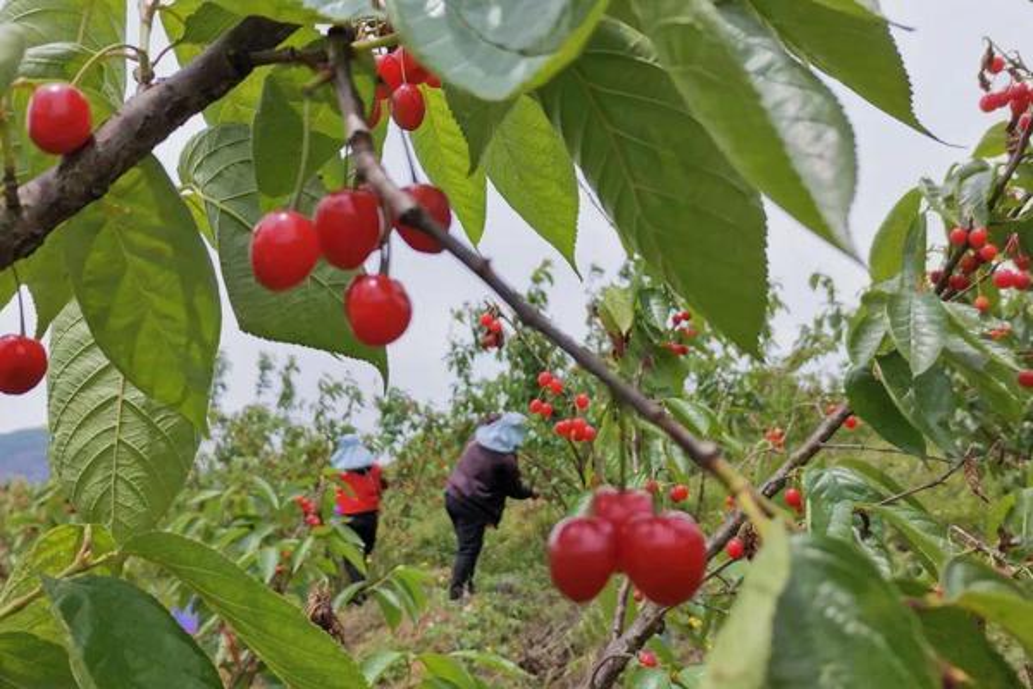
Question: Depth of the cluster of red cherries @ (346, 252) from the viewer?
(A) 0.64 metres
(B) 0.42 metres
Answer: (B)

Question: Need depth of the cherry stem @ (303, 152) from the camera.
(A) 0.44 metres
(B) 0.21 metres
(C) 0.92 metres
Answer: (A)

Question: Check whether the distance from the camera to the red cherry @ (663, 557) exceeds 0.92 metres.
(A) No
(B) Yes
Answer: (A)

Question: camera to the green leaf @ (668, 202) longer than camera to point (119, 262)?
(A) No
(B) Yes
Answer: (A)

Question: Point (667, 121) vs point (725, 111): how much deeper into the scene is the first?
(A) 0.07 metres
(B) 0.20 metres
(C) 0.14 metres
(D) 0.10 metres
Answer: (A)

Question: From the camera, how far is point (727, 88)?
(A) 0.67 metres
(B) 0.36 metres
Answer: (B)

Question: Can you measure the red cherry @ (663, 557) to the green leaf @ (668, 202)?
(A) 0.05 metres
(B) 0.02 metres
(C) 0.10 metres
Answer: (C)

